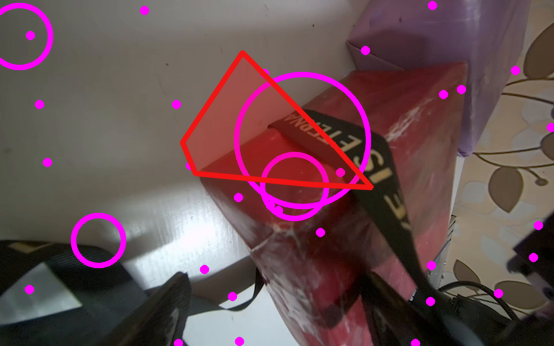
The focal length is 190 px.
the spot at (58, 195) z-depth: 3.2 inches.
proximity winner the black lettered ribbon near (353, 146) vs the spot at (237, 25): The black lettered ribbon near (353, 146).
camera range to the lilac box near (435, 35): 4.4 inches.
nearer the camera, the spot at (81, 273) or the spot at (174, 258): The spot at (81, 273).
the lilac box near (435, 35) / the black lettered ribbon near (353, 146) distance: 3.7 inches.
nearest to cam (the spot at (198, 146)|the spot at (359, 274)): The spot at (359, 274).
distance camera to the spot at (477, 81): 4.9 inches.
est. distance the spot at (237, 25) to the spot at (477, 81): 6.1 inches.
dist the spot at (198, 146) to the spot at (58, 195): 2.3 inches.
